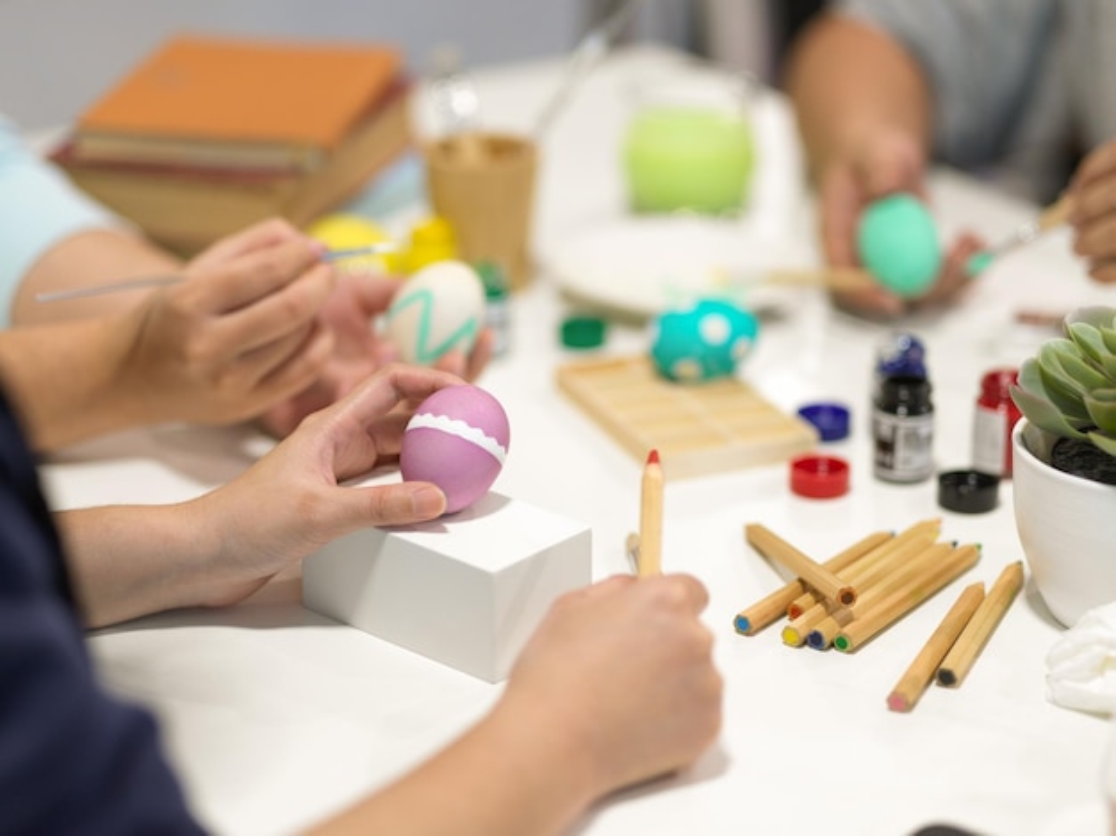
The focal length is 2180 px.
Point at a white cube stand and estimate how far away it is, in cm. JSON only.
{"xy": [453, 581], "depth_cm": 88.6}
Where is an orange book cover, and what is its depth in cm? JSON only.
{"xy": [248, 91], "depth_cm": 136.1}
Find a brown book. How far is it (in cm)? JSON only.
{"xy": [245, 188], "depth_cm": 127.5}
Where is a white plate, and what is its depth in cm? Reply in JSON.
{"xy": [674, 266], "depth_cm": 124.9}
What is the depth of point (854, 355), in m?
1.174
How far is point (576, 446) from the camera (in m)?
1.071
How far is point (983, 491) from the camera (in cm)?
99.6
